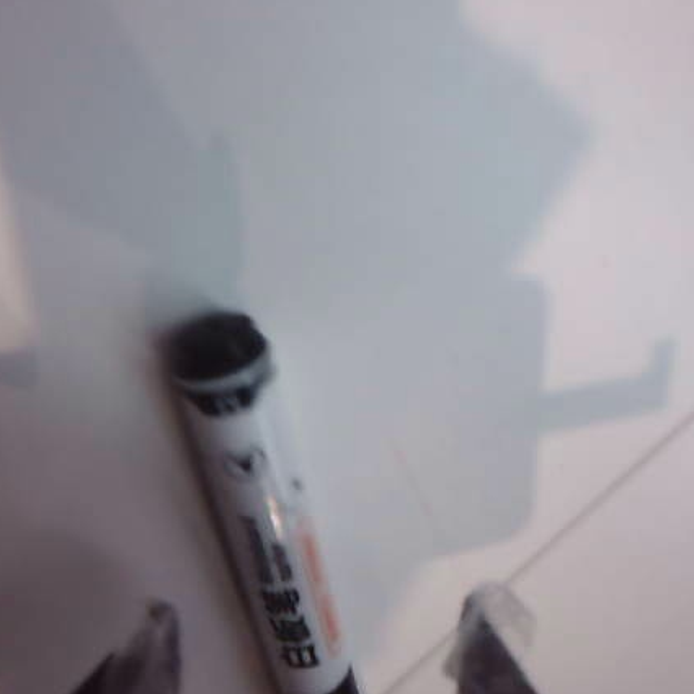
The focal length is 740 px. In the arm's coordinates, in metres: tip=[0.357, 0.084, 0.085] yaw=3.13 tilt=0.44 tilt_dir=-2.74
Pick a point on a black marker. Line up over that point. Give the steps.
Black marker: pixel (222, 369)
Going straight down, the gripper lands at: (254, 455)
Offset right in the image ≈ -0.004 m
Offset up in the image ≈ 0.017 m
Image right, in the arm's axes = (cos(yaw), sin(yaw)) = (cos(3.13), sin(3.13)) = (-1.000, 0.012)
Image up, in the arm's axes = (-sin(yaw), cos(yaw)) = (-0.012, -1.000)
Move = offset right · image right + offset up · image up = -0.004 · (-1.000, 0.012) + 0.017 · (-0.012, -1.000) = (0.004, -0.017) m
Goal = tip + move = (0.357, 0.084) + (0.004, -0.017) = (0.361, 0.067) m
Distance to move = √(0.004² + (-0.017)²) = 0.017 m
Lined up before the move (within 0.02 m)? 0.017 < 0.02, so yes
